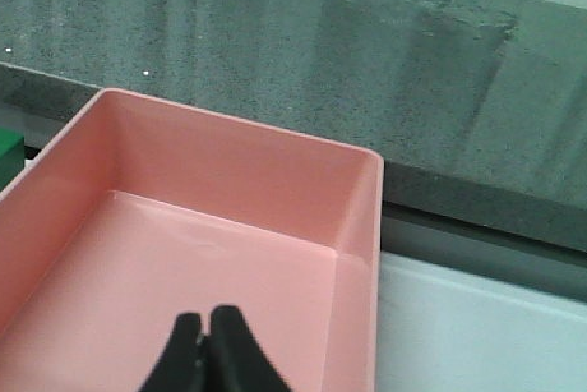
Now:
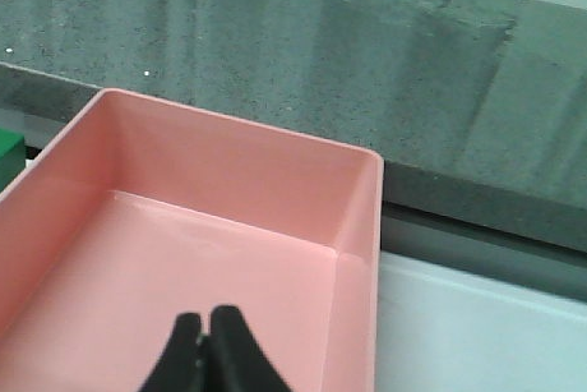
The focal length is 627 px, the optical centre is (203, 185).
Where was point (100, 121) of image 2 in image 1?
[99, 121]
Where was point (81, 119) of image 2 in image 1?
[80, 119]
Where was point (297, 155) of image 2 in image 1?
[297, 155]
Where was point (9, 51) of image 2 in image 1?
[8, 51]
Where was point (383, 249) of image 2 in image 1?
[383, 249]
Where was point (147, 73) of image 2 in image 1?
[146, 73]
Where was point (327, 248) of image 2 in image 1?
[327, 248]
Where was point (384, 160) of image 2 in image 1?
[384, 160]
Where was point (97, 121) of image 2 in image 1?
[97, 121]
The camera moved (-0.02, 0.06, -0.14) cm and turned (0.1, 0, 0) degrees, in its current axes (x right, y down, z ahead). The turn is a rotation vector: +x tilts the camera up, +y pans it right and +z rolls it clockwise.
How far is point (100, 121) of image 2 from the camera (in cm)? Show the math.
Match in image 1: (99, 121)
Lens distortion: small
Without the rotation = (99, 121) rotated by (-0.1, 0, 0) degrees = (99, 122)
Shift in x = 99 - 100 = -1 px, too small to triangulate
Depth ≈ 52.1 cm
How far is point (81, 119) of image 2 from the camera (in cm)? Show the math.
Match in image 1: (80, 119)
Lens distortion: small
Without the rotation = (80, 119) rotated by (-0.1, 0, 0) degrees = (80, 120)
Shift in x = 80 - 81 = -1 px, too small to triangulate
Depth ≈ 48.5 cm
